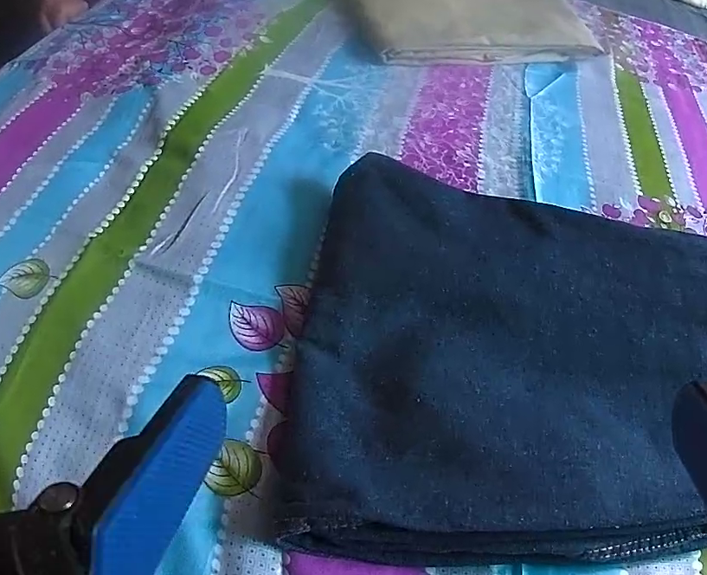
[request] what is distance of the spot at pixel <428, 309> to the camera
[reply] 0.336 m.
[request] So how far is the spot at pixel <483, 3> from the spot at pixel <260, 80>?
[reply] 0.359 m.
[request] Is the spot at pixel <553, 229> at a shallower depth than the spot at pixel <483, 3>? Yes or no?
[reply] Yes.
[request] What distance is the spot at pixel <260, 80> from the camera at?
[reply] 0.541 m.
[request] For this image, determine the depth of the spot at pixel <214, 545>.
[reply] 0.257 m.
[request] Is the spot at pixel <161, 255> or the spot at pixel <190, 34> the nearer one?
[reply] The spot at pixel <161, 255>.
[request] If you stretched a string from the spot at pixel <428, 309> straight to the spot at pixel <190, 34>, how long would it be?
[reply] 0.483 m.
